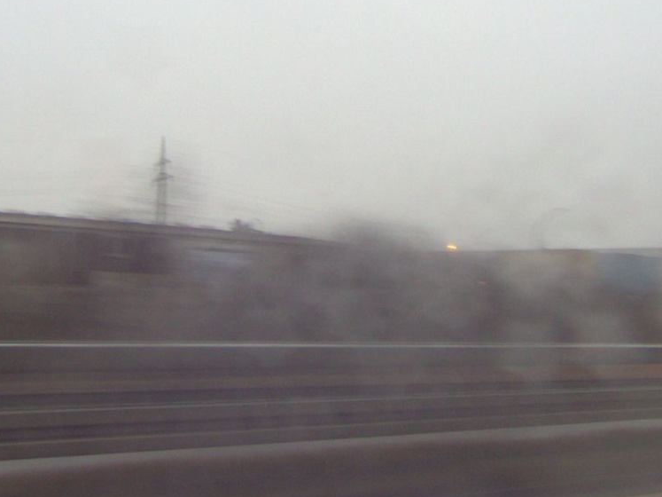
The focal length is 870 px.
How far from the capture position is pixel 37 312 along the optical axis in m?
22.6

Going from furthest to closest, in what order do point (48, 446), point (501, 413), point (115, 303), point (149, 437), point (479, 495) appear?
point (115, 303)
point (501, 413)
point (479, 495)
point (149, 437)
point (48, 446)

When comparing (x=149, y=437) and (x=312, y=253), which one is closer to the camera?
(x=149, y=437)

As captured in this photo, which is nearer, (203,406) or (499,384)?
(203,406)

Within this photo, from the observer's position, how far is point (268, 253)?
27.2 metres

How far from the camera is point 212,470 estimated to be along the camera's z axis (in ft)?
23.5

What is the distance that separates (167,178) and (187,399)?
1887 centimetres

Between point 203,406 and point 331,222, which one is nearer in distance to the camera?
point 203,406

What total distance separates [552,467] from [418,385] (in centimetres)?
139

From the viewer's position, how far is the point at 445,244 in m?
30.1

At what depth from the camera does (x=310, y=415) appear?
6.90m

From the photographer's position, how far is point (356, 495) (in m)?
6.65

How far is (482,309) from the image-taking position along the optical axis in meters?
27.8

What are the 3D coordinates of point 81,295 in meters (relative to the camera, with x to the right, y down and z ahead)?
(-6.11, 1.09, 20.83)

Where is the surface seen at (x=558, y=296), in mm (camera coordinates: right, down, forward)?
(7637, 1619, 30284)

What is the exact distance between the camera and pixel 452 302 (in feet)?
89.6

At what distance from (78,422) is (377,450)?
366 cm

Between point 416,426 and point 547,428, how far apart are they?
279 cm

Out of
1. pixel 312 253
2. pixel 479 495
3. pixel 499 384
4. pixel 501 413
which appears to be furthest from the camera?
pixel 312 253

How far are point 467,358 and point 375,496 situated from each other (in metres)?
1.75

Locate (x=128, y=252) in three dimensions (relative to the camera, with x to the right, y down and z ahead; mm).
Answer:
(-5523, 88, 23394)

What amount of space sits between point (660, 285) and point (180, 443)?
1229 inches

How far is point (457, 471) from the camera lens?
298 inches
